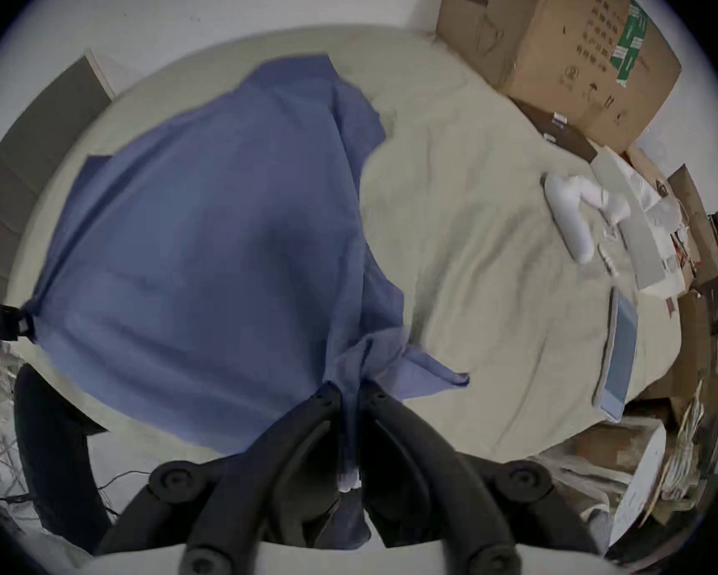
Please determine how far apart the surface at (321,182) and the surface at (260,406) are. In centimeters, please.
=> Just about 20 cm.
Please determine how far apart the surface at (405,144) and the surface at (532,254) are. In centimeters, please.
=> Just about 19 cm.
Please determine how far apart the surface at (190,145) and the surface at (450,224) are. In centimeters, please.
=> Just about 32 cm.
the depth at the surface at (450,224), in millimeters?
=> About 210 mm from the camera.
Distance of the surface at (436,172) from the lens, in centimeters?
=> It's roughly 23 cm from the lens.
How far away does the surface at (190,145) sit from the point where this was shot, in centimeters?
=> Estimated at 22 cm.
